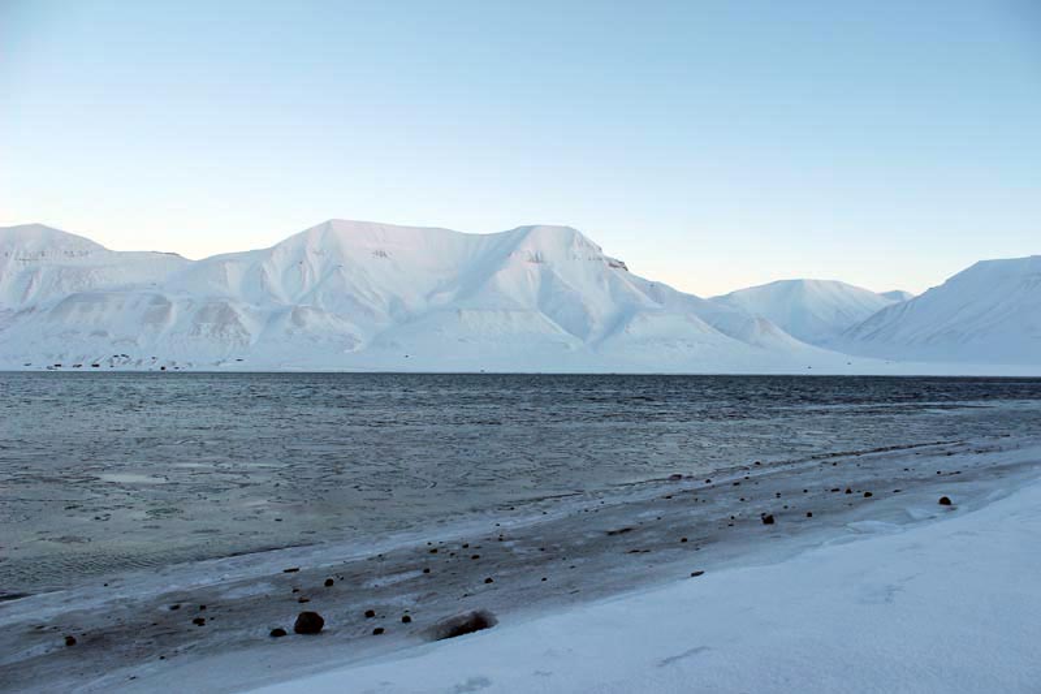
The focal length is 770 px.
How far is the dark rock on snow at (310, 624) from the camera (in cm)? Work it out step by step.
Endpoints: (293, 623), (324, 623)
Physical size ~ 37.2 cm
Size in pixels = 324 - 293 = 31 px
Distance = focal length * physical size / size in pixels = 770 * 37.2 / 31 = 924.0 cm
